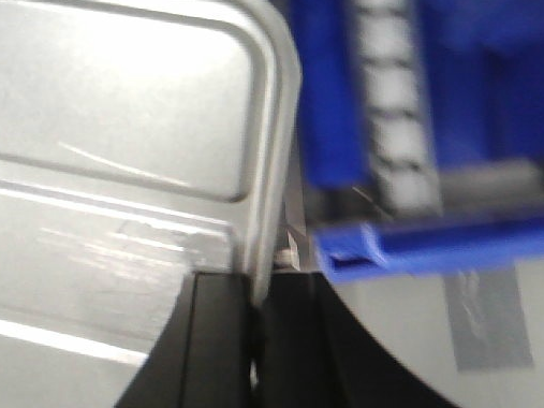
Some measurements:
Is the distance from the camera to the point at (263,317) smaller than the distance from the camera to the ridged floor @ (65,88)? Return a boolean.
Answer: true
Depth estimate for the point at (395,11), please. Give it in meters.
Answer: about 0.35 m
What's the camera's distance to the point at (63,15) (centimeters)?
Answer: about 12 cm
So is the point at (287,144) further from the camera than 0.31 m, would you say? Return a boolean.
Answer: false
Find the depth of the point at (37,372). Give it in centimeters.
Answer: about 15 cm
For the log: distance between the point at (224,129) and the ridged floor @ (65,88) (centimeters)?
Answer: about 4 cm
